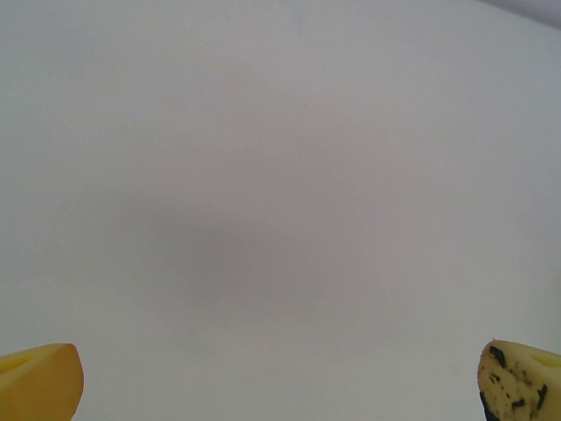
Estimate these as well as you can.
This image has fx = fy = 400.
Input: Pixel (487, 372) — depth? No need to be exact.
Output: 9 cm
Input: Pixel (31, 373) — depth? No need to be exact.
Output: 8 cm
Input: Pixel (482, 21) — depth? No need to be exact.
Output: 42 cm
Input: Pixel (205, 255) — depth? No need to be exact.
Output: 25 cm
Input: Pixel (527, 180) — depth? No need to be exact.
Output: 33 cm
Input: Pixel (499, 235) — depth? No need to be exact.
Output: 30 cm
